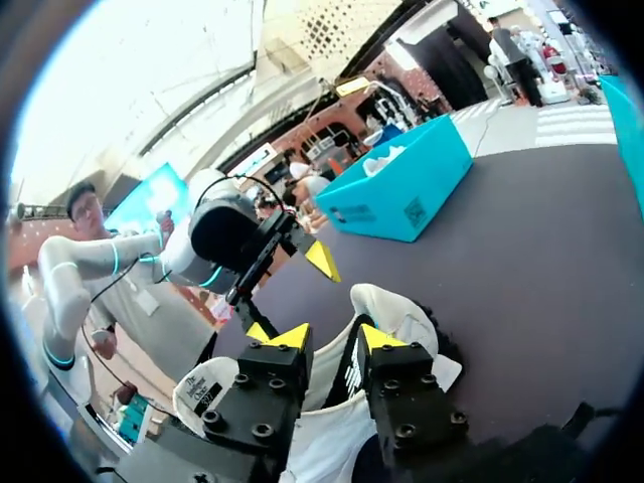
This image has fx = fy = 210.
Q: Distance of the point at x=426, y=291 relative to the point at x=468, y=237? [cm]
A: 10.8 centimeters
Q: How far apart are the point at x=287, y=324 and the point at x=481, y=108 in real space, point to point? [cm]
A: 624.2 centimeters
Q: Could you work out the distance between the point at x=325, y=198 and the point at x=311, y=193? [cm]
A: 129.7 centimeters
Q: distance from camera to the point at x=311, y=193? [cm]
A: 179.5 centimeters
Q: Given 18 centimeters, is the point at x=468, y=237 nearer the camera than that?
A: no
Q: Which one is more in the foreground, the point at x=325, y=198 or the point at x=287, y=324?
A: the point at x=287, y=324
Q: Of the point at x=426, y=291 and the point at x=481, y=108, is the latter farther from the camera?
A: yes
